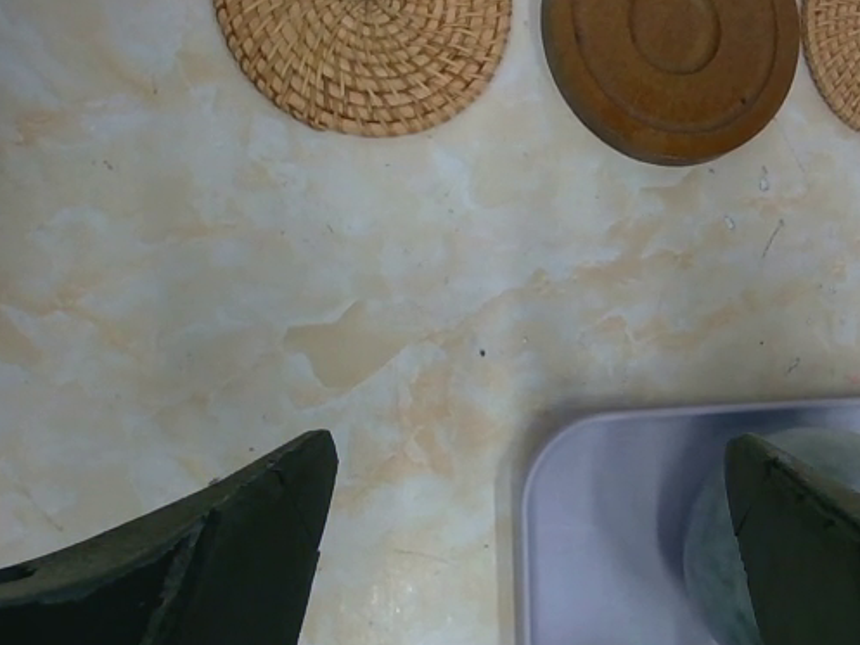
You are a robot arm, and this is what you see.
### To bring the brown disc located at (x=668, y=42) within the gripper's grasp, should the gripper travel toward the camera image's left side?
no

### If the brown disc had to be moved to sit on the centre marker, should it go right or left?
left

